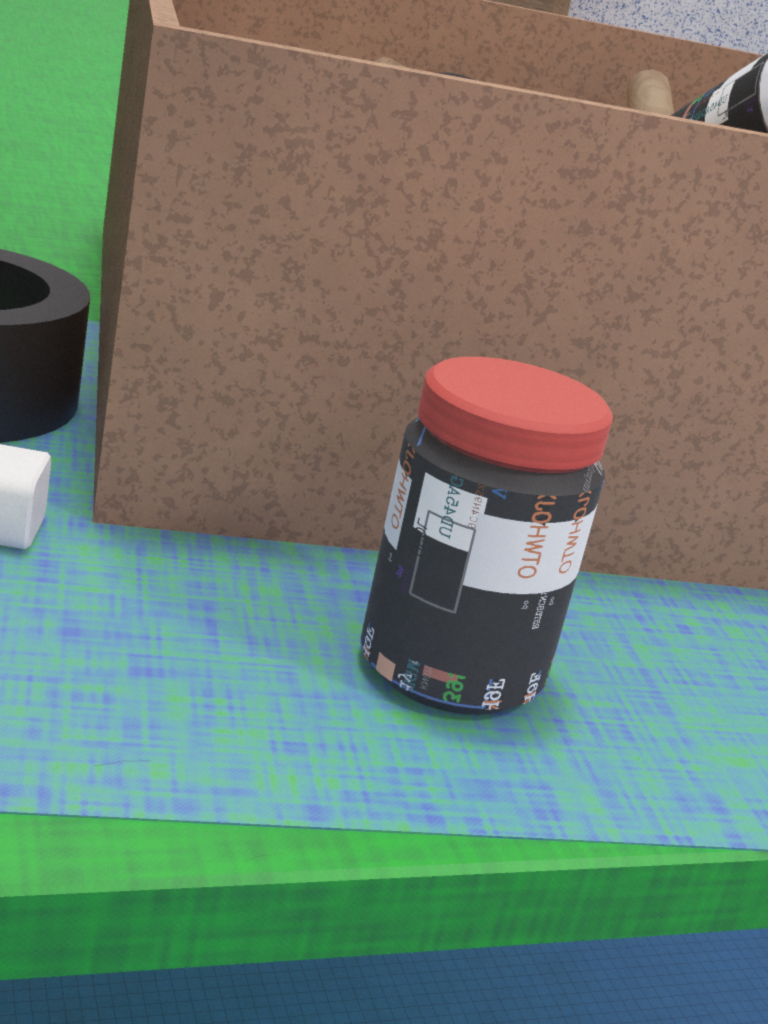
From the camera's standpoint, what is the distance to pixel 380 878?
35.7 centimetres

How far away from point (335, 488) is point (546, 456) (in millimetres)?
132

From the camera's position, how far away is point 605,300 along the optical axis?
49.5 cm

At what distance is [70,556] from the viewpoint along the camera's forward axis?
0.474 m

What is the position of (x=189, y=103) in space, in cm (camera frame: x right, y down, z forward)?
(-6.1, -12.8, 44.3)

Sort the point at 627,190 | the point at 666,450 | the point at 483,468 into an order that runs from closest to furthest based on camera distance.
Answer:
1. the point at 483,468
2. the point at 627,190
3. the point at 666,450

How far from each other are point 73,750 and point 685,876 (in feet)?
0.560

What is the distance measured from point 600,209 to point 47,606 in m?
0.226

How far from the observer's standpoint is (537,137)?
46.6cm

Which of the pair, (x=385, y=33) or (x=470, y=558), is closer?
(x=470, y=558)

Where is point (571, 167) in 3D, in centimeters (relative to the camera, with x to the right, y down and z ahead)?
(6.3, -11.5, 47.2)

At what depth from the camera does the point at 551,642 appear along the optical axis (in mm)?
429

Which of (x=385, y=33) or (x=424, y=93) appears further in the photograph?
(x=385, y=33)

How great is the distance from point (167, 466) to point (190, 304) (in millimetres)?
59

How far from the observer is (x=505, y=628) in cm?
41.3

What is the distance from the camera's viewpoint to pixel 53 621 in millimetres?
434

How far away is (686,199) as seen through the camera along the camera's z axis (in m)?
0.484
